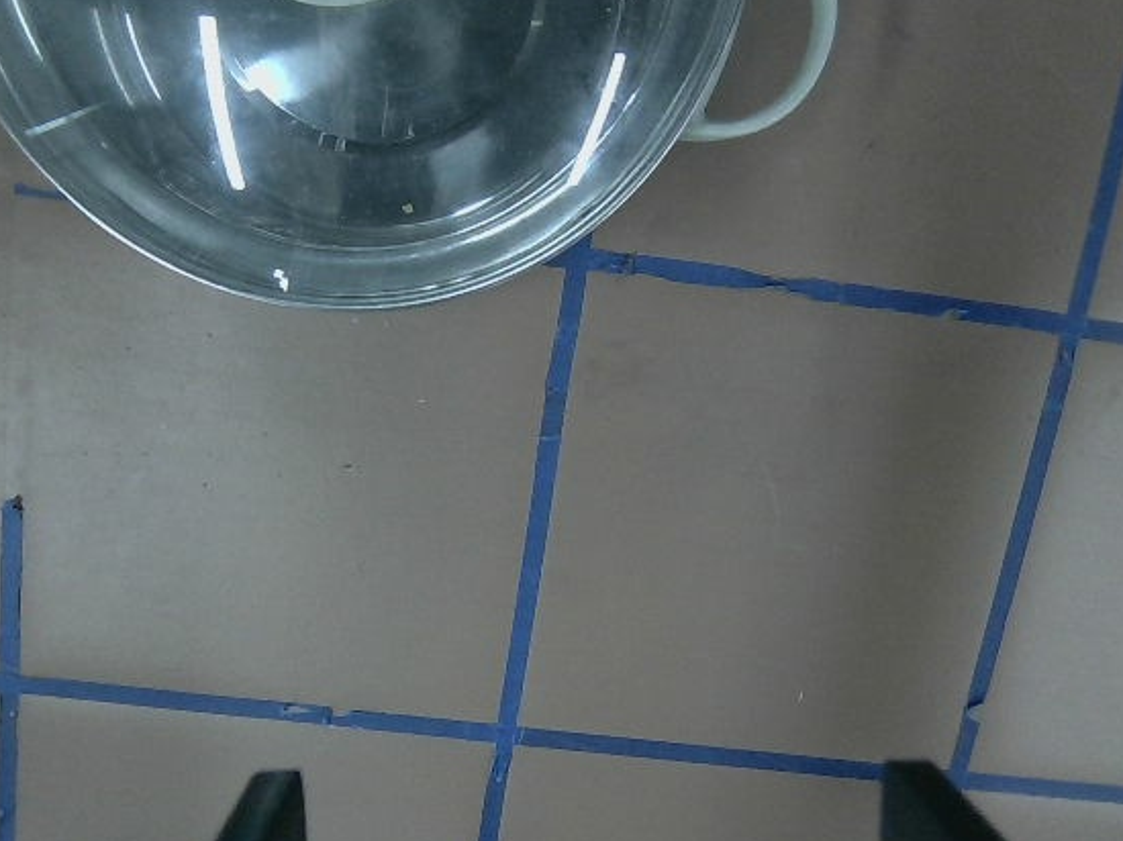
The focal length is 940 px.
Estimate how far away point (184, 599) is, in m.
0.455
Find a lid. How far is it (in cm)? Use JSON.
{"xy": [342, 99], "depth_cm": 38.3}
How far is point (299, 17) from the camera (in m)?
0.373
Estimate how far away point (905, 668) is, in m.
0.478
